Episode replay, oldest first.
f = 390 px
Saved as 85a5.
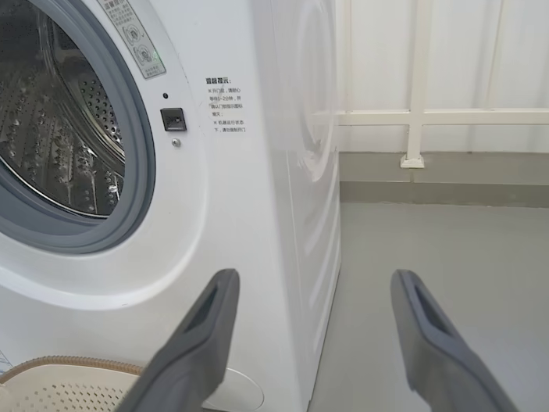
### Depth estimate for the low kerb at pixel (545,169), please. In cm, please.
Approximately 104.6 centimetres.

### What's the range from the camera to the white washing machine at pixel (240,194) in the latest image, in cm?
The camera is 35.8 centimetres from the white washing machine at pixel (240,194) in the latest image.

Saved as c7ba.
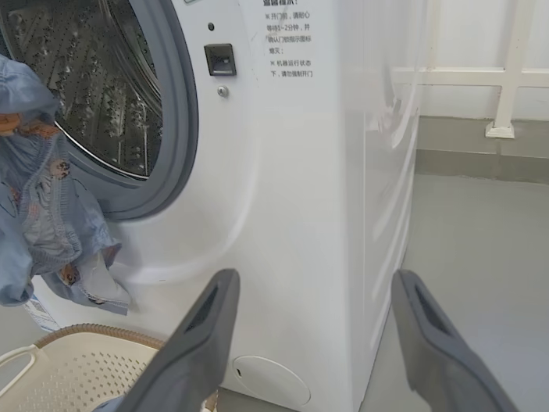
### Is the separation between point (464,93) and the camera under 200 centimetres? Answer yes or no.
yes

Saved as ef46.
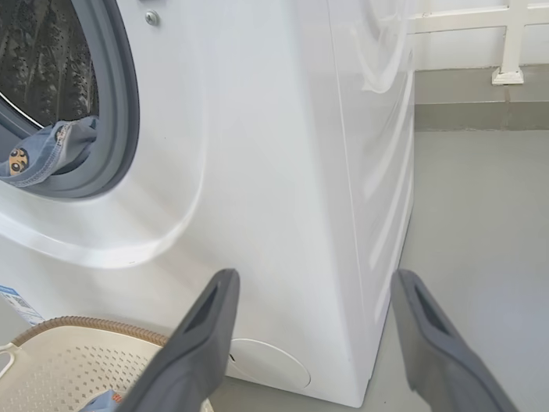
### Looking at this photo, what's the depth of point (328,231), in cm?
Maybe 25.8 centimetres.

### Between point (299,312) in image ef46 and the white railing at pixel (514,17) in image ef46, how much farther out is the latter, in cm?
47.0 centimetres farther.

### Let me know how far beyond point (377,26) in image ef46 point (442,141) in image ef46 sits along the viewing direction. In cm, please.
Point (442,141) in image ef46 is farther by 54.8 centimetres.

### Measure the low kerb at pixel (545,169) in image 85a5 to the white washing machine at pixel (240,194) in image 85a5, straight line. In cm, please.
approx 105.4 centimetres

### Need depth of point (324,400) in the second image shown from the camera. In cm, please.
Maybe 43.6 centimetres.

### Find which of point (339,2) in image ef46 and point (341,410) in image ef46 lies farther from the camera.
It's point (341,410) in image ef46.

